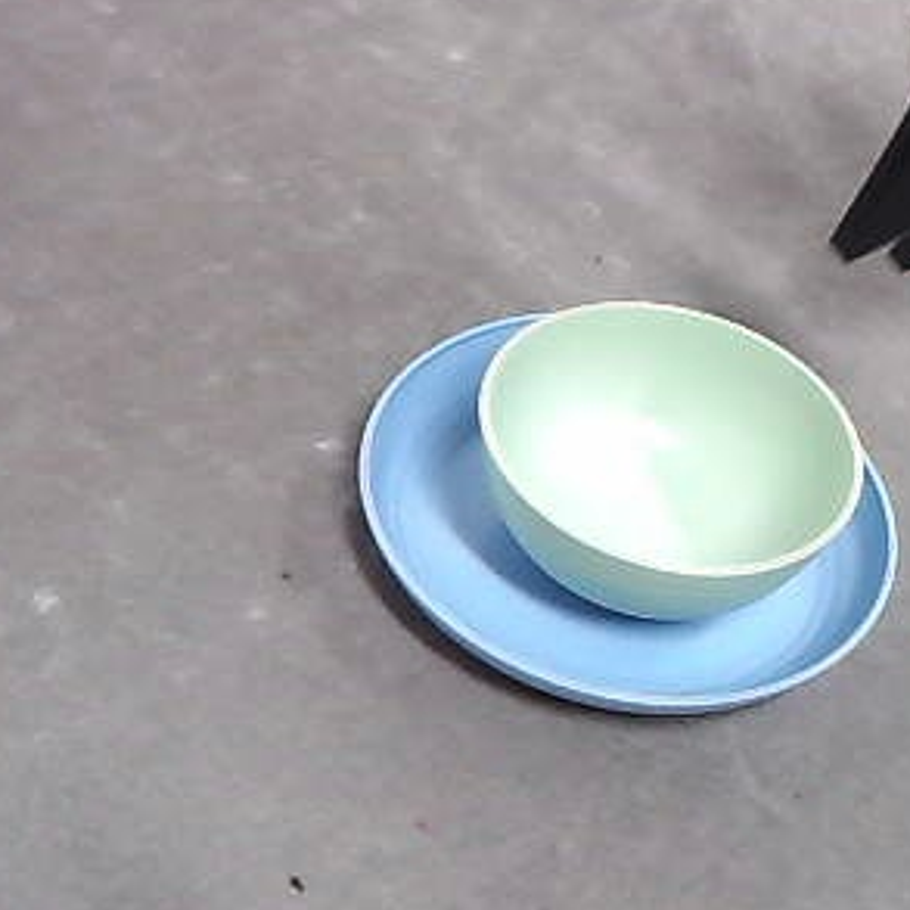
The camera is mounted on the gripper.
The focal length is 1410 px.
**Question:** how wide the green bowl is? Measure in m. No need to be exact. Format: JSON
**Answer:** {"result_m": 0.13}

**Question:** The green bowl at (675, 461) from the blue plate at (455, 554), distance? Measure in m. No need to be exact. Format: JSON
**Answer:** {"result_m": 0.10}

